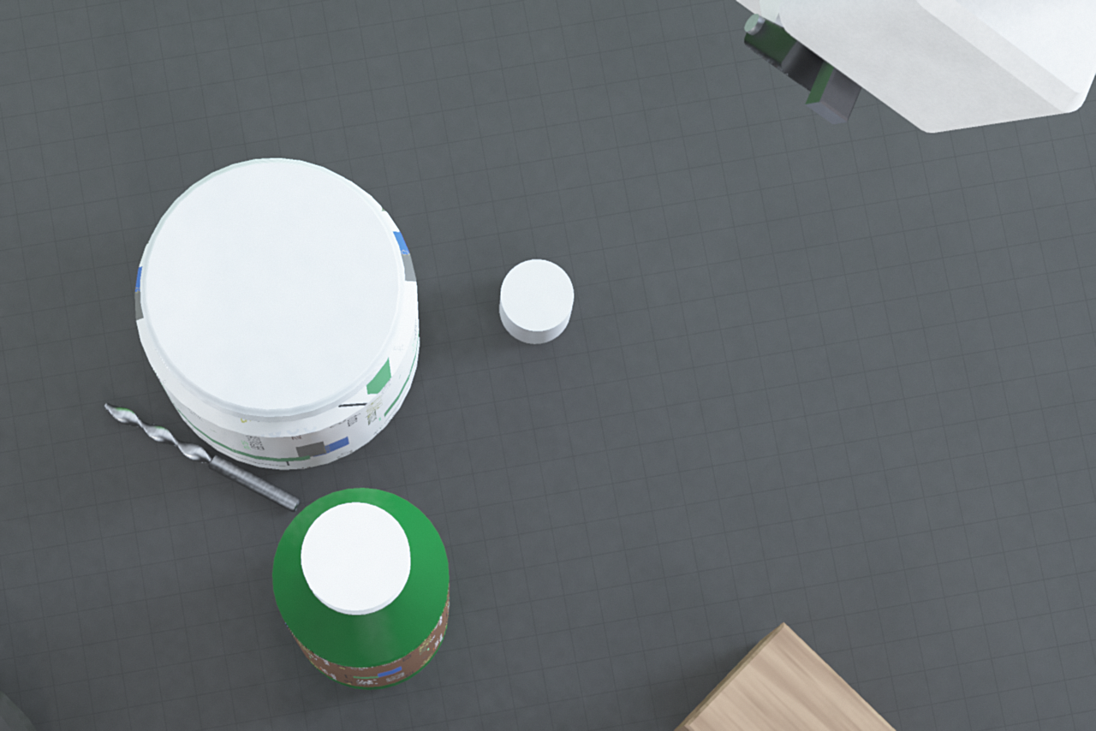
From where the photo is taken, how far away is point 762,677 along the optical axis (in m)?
0.907

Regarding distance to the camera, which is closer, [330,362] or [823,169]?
[330,362]

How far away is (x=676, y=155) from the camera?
3.302 ft

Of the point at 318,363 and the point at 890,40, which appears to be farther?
the point at 318,363

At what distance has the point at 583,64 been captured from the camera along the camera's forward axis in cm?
101.1

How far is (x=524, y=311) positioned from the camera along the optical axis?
0.971 meters

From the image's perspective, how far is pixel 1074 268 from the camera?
100.4cm

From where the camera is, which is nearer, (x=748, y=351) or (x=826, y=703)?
(x=826, y=703)

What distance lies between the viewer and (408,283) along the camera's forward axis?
915mm

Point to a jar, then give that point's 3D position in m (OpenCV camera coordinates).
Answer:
(279, 312), at (-0.082, -0.016, 0.894)

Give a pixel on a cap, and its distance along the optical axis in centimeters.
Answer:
(536, 301), 97.2 centimeters

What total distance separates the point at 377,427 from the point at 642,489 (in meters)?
0.092

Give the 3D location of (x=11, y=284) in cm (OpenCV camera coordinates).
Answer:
(-18.1, -2.7, 99.1)

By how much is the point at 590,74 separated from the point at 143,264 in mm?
192

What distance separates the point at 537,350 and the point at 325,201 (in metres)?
0.122

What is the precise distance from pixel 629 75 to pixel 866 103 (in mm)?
82

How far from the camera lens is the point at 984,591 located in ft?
3.227

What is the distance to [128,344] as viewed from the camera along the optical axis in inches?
38.92

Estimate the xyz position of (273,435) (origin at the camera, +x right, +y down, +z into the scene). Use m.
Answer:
(-0.085, 0.022, 0.907)
